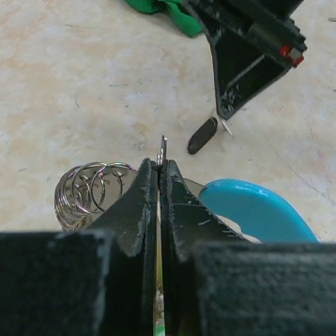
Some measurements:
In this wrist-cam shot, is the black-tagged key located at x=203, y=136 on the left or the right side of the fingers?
Right.
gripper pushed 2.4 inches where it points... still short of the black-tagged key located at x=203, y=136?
Yep.
